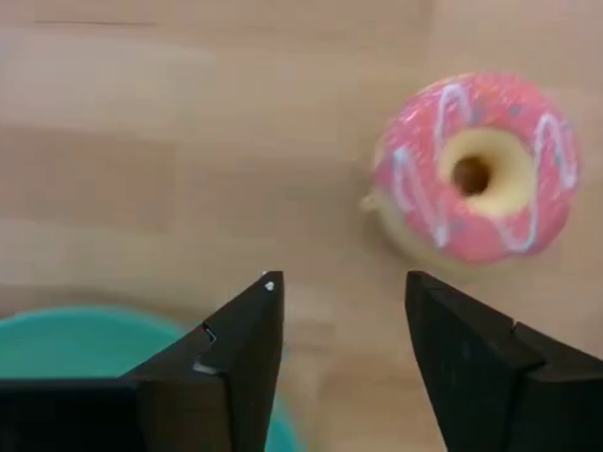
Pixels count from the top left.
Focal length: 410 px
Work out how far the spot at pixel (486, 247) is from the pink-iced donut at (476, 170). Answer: 1.3 inches
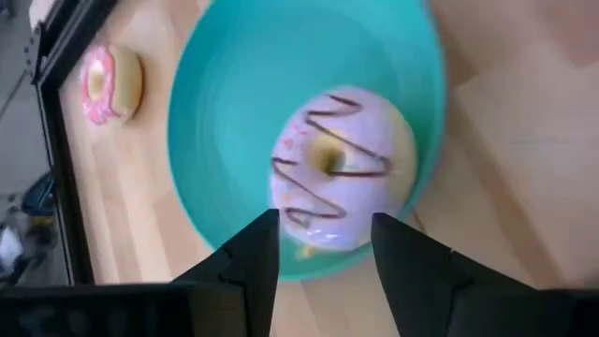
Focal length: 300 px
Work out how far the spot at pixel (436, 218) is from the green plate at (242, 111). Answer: 5.8 inches
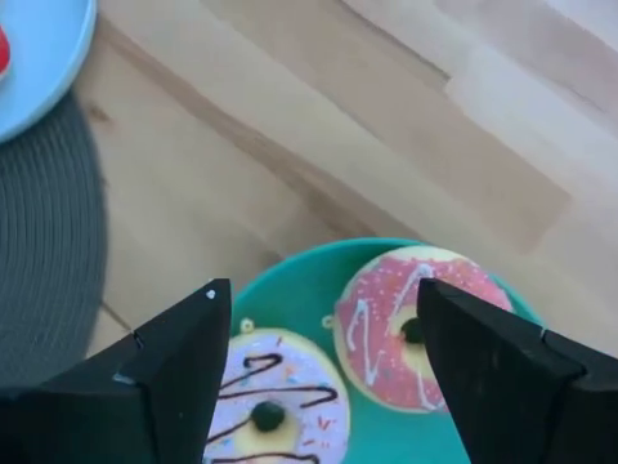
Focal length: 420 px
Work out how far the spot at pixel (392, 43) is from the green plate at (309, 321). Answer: 6.7 inches
